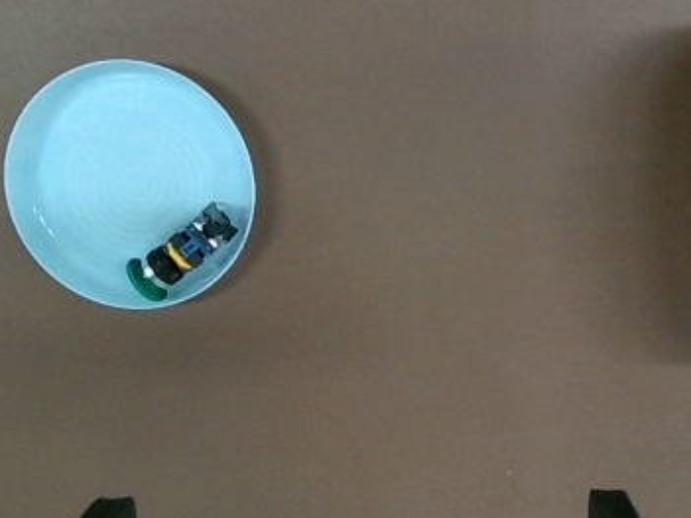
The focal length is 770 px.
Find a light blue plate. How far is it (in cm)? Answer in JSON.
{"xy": [123, 150], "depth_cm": 57.0}
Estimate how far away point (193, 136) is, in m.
0.566
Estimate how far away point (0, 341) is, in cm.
60.3
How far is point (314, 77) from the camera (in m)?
0.560
